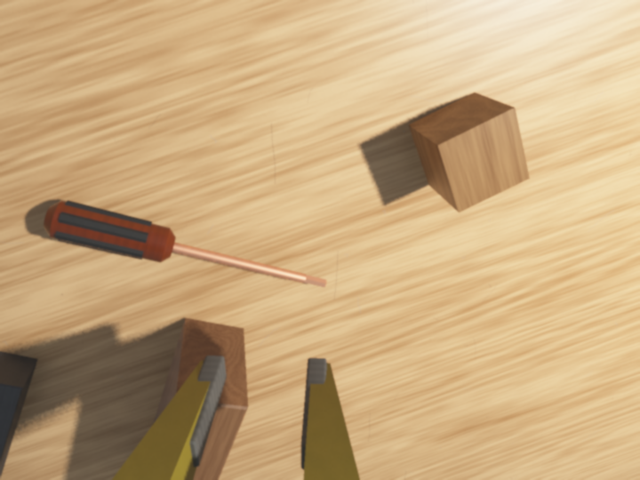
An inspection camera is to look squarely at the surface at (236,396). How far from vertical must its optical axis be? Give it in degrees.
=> 90
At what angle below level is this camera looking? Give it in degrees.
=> 60
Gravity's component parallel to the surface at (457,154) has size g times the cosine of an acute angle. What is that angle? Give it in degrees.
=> 90
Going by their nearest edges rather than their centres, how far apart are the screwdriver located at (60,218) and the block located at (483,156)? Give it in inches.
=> 2.4
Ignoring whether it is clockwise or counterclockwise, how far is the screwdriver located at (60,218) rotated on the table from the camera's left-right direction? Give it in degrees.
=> 22
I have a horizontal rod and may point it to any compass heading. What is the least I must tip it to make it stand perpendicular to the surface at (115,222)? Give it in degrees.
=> 21
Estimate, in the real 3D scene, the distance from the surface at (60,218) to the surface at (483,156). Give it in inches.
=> 5.9
